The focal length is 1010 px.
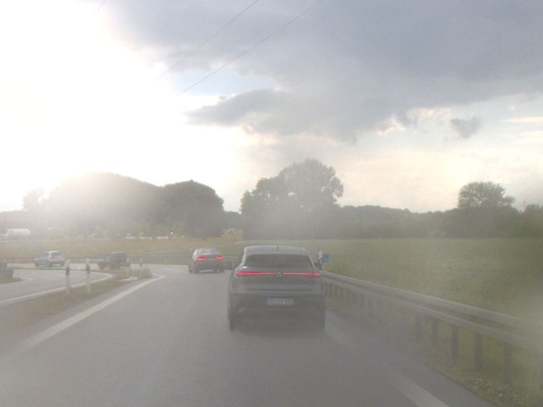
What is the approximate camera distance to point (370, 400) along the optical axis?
1008 centimetres

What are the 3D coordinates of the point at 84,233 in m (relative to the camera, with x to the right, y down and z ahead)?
(-6.00, 0.91, 32.24)

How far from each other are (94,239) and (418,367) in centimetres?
2095

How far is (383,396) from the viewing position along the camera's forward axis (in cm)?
1023

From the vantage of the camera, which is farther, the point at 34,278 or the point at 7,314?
the point at 34,278

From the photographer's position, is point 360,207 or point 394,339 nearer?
point 394,339

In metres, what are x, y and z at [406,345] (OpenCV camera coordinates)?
(2.09, 2.10, 15.60)

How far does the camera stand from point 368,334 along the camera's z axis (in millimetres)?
17350

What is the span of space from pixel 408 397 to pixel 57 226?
2317 centimetres

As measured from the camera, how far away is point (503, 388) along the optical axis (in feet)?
36.6

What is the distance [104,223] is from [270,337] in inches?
627

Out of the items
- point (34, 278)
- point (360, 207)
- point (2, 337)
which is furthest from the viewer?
point (360, 207)

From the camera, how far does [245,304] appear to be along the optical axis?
17.3 m

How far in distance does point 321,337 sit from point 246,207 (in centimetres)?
248

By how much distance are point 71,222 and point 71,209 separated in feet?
1.44

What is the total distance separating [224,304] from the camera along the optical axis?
56.5 ft

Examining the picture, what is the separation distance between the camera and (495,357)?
1315 centimetres

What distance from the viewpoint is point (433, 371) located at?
500 inches

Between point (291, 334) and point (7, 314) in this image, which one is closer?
point (291, 334)

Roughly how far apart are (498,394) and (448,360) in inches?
135

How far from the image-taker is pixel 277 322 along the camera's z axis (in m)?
17.2

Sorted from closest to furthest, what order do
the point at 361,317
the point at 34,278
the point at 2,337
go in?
1. the point at 2,337
2. the point at 361,317
3. the point at 34,278

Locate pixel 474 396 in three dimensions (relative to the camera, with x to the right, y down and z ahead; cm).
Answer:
(223, 202, 1108)
